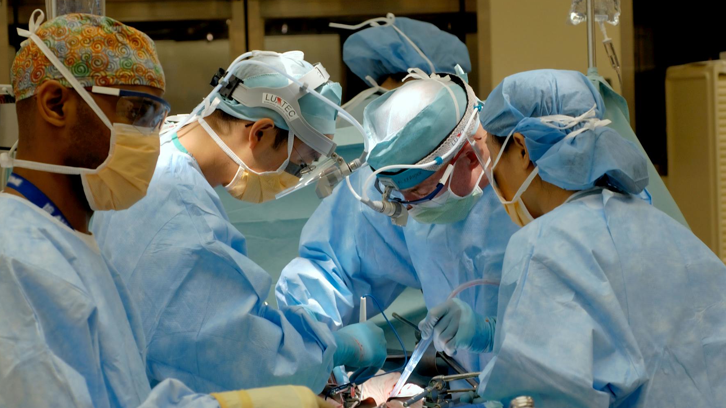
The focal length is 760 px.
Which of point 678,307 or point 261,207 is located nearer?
point 678,307

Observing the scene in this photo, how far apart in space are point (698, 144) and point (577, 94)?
2877 mm

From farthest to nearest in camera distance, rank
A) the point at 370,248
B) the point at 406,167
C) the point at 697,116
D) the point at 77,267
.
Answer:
the point at 697,116, the point at 370,248, the point at 406,167, the point at 77,267

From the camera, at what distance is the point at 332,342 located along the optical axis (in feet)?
6.20

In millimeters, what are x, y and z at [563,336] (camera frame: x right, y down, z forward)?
(369, 245, 1402)

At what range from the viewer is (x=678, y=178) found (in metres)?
4.31

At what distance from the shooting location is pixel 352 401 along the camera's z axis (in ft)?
6.70

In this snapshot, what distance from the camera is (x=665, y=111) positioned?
4.51 m

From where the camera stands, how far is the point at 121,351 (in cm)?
123

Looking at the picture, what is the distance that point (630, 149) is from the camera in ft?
5.11

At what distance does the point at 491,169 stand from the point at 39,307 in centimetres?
109

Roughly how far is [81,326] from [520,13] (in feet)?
11.6

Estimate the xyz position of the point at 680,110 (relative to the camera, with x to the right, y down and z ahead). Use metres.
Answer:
(1.78, -0.52, 4.28)

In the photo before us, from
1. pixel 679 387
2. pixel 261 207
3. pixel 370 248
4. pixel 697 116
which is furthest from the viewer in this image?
pixel 697 116

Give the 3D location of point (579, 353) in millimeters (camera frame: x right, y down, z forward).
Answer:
(391, 269, 1373)

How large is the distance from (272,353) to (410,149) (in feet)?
2.16

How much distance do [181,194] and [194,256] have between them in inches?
6.0

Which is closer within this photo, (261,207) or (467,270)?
(467,270)

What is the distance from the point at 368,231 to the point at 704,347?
123cm

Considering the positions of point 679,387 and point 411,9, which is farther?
point 411,9

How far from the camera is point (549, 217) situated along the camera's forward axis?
1.54 meters

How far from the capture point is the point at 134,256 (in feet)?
5.36

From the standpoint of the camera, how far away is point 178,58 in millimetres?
4566
